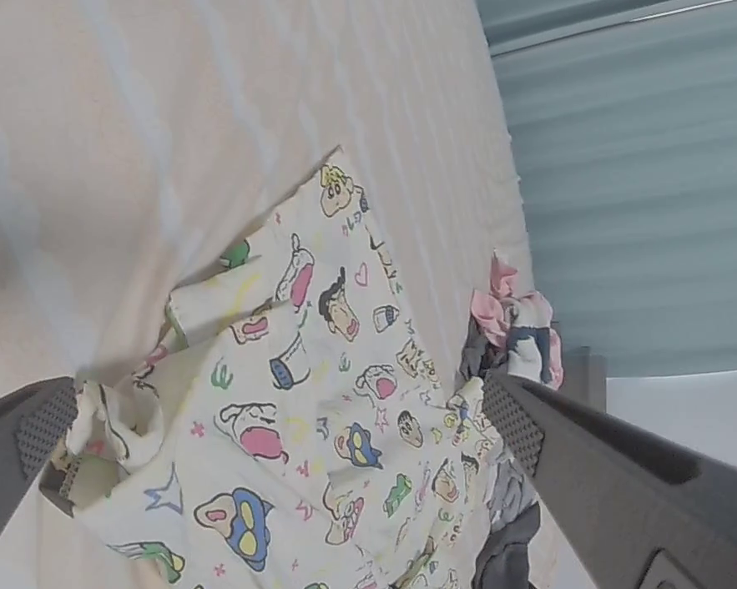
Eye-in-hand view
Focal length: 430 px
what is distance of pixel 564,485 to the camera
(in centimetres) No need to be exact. 8
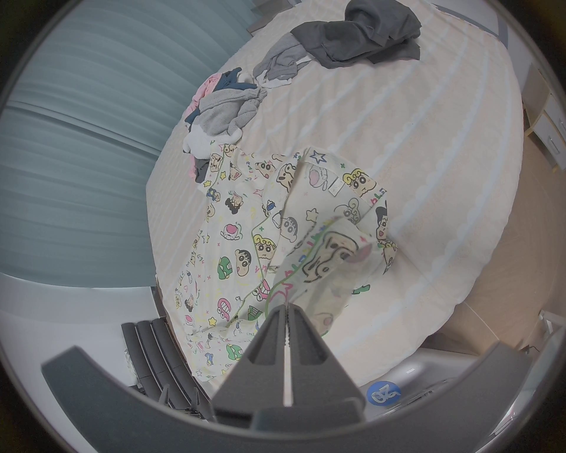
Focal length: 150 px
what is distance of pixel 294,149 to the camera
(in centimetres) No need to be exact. 28
